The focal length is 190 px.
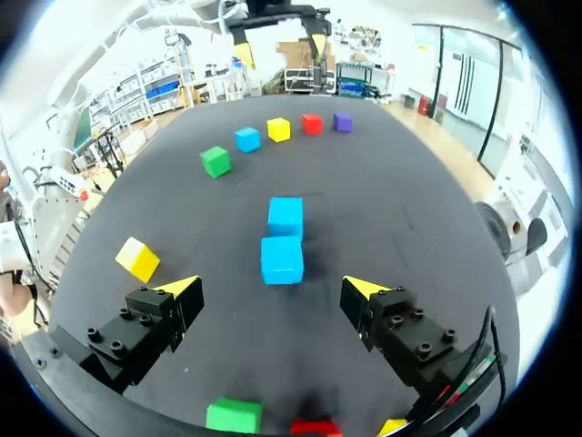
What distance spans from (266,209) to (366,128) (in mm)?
312

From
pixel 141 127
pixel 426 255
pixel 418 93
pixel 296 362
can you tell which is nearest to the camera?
pixel 296 362

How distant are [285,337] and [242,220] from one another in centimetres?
12.5

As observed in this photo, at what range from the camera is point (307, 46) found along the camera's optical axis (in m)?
2.694

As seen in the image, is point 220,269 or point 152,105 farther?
point 152,105

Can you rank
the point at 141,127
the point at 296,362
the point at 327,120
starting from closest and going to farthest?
the point at 296,362
the point at 327,120
the point at 141,127

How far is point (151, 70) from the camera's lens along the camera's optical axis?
2.733m

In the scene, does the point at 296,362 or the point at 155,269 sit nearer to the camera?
the point at 296,362

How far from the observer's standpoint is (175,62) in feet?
8.948

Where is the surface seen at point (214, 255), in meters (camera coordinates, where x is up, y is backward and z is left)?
(-0.042, -0.175, 0.062)

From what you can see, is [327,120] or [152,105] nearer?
[327,120]

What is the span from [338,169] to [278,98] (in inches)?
16.05

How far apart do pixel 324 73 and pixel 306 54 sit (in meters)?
1.575

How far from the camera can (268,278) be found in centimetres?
14.1

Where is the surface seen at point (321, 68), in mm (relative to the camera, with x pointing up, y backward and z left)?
(1803, -1896, -549)

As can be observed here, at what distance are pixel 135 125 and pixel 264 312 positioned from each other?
16.547 ft

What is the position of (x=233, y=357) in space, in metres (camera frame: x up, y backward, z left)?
(-0.110, -0.111, 0.034)

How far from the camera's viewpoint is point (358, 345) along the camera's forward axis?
0.111 m

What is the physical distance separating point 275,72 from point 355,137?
3951 millimetres

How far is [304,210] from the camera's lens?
209mm

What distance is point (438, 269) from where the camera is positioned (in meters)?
0.142

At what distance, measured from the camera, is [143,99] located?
2970mm

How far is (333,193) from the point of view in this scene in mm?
226
